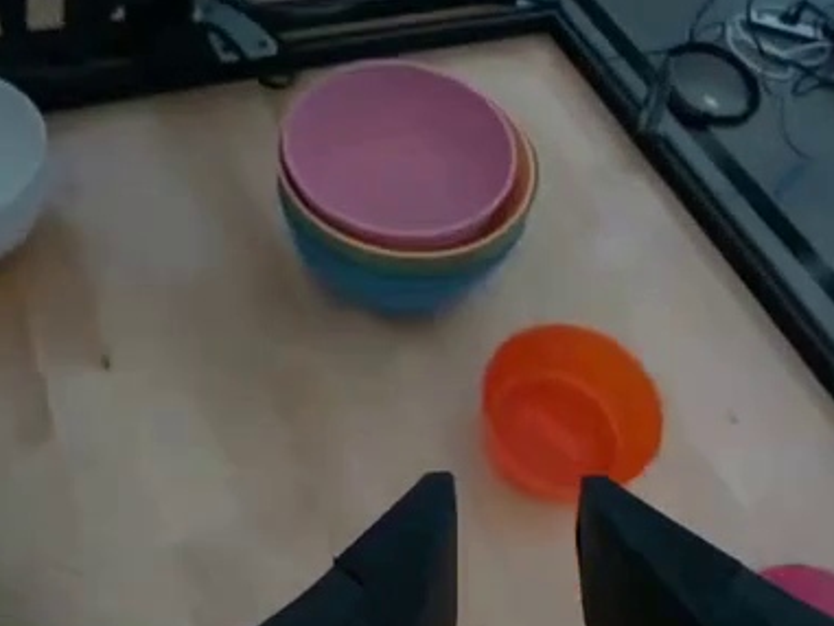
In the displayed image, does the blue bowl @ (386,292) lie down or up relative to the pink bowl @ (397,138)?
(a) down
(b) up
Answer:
(a)
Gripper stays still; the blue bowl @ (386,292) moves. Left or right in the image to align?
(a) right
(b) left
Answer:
(a)
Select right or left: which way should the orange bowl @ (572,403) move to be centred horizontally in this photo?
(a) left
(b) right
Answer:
(a)
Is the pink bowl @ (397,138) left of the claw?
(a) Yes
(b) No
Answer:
(a)
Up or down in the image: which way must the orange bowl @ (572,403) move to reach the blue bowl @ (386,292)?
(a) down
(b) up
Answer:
(b)
